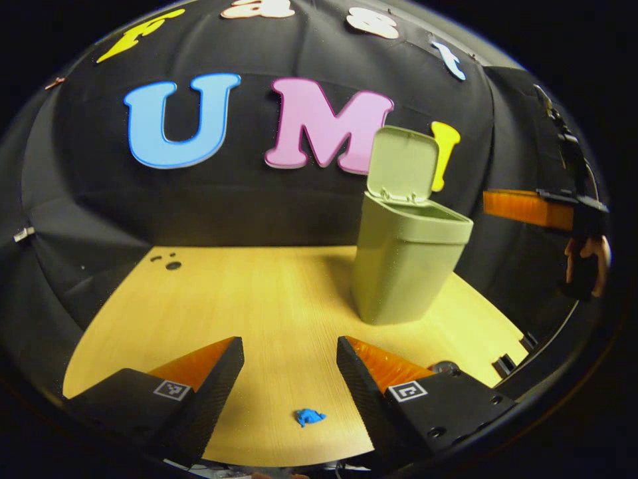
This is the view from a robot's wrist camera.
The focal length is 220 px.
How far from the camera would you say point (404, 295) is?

0.403 metres

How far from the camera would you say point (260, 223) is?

0.630 metres

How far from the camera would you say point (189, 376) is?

0.070 metres

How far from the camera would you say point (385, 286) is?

0.398 metres

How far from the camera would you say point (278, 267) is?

0.636 metres

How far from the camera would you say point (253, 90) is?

0.397 metres

